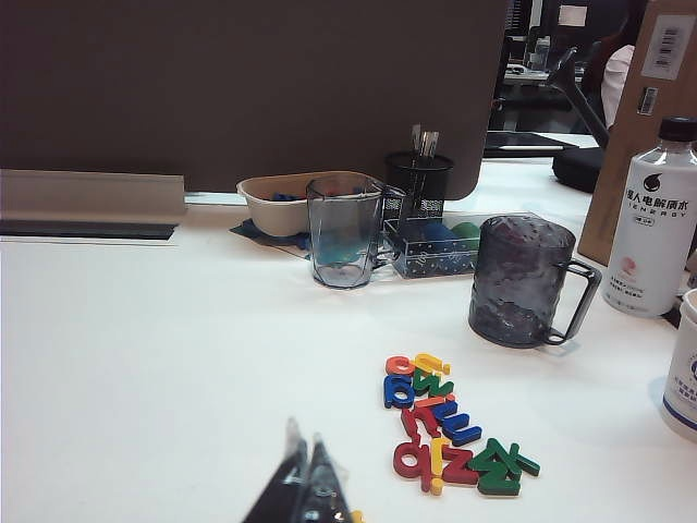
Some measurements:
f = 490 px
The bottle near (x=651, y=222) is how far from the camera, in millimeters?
463 millimeters
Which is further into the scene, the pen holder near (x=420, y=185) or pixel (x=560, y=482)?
The pen holder near (x=420, y=185)
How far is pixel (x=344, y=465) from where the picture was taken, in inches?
12.3 inches
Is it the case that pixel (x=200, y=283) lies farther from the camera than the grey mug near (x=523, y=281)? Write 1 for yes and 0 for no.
1
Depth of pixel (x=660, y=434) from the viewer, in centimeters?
35.4 centimeters
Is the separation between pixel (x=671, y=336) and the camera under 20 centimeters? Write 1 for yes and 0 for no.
0
